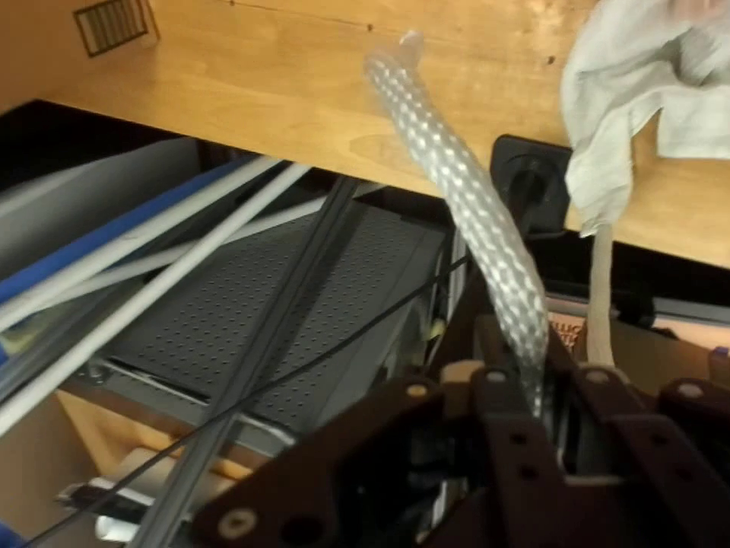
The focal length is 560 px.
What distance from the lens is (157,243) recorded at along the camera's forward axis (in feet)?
4.03

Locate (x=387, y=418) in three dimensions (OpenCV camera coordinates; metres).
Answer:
(0.005, 0.029, 0.110)

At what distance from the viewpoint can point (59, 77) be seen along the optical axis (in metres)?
0.49

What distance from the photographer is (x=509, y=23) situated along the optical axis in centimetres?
42.6

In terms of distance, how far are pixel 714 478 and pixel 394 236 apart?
138.3 cm

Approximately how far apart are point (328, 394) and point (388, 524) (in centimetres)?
100.1

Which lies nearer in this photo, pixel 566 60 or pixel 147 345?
pixel 566 60

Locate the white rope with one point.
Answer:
(471, 201)

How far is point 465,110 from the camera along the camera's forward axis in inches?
19.12

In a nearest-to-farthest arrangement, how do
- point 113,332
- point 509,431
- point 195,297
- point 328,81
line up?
point 509,431 < point 328,81 < point 113,332 < point 195,297

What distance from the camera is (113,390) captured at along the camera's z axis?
1.05 meters

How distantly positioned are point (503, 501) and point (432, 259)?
135.8 cm

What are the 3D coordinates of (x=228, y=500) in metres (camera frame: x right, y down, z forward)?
(-0.022, 0.036, 0.091)

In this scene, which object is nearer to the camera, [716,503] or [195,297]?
[716,503]

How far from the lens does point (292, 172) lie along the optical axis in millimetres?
1210

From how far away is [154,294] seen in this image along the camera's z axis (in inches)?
43.48

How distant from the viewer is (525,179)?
1.579 feet

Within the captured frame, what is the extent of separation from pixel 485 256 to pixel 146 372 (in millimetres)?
1029
